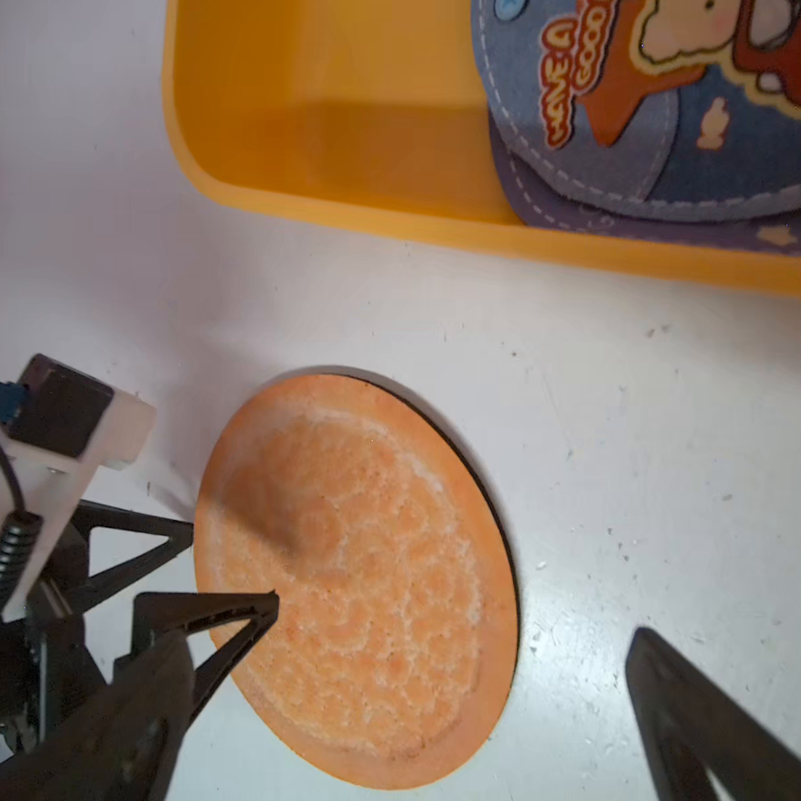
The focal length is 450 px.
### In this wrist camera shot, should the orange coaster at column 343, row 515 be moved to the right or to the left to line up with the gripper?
right

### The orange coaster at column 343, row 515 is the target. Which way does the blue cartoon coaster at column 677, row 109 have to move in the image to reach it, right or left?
left

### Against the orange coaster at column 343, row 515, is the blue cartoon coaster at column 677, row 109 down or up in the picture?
up

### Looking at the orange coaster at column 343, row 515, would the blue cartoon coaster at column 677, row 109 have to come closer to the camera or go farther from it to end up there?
farther

